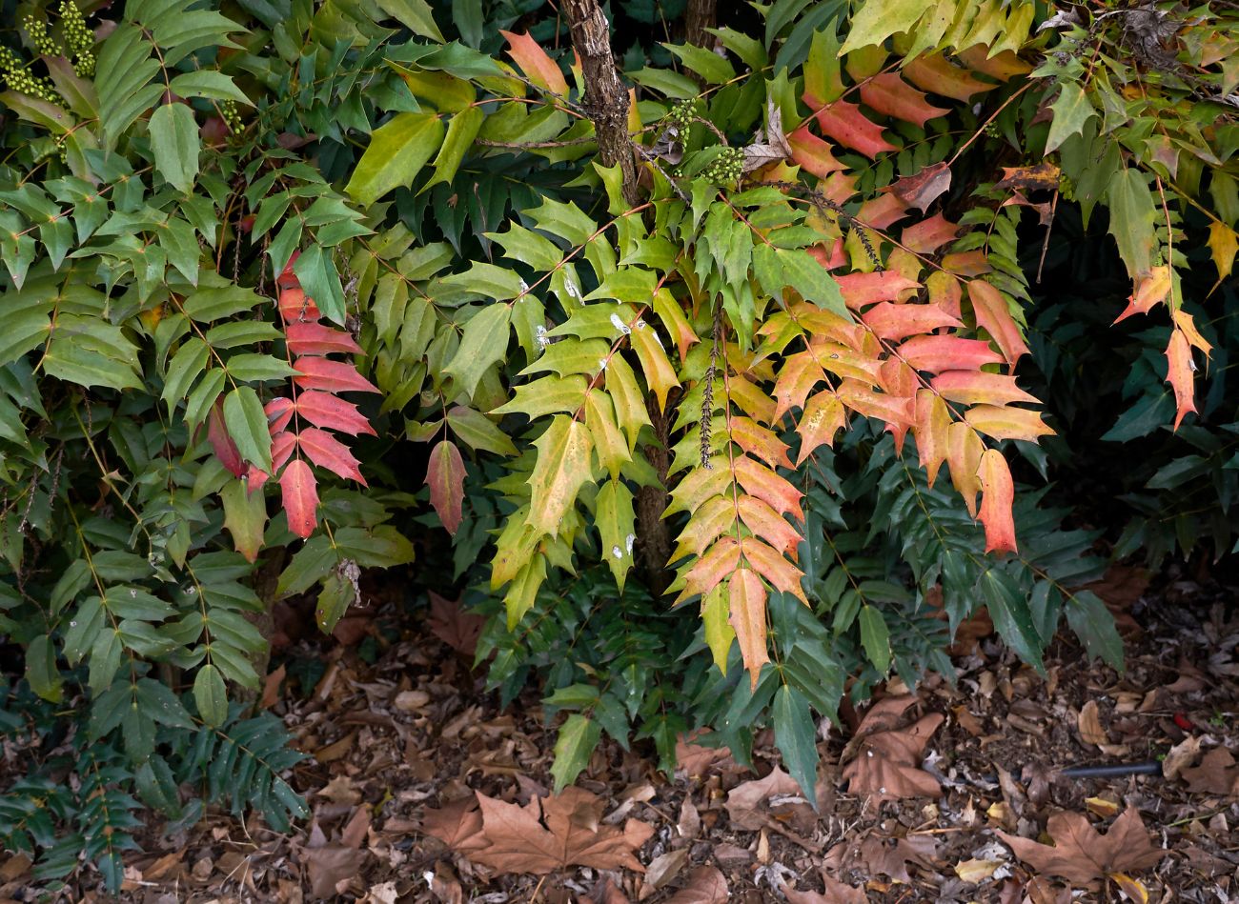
* **grip width for the holly-like leaf at (446, 483):** 2.8cm
* **d(the holly-like leaf at (446, 483), the red leaf at (996, 503)):** 41.5cm
* **depth of the red leaf at (996, 503):** 90.1cm
* **longest side of the red leaf at (996, 503):** 7.2cm
* **the holly-like leaf at (446, 483) real-world length:** 7.5cm
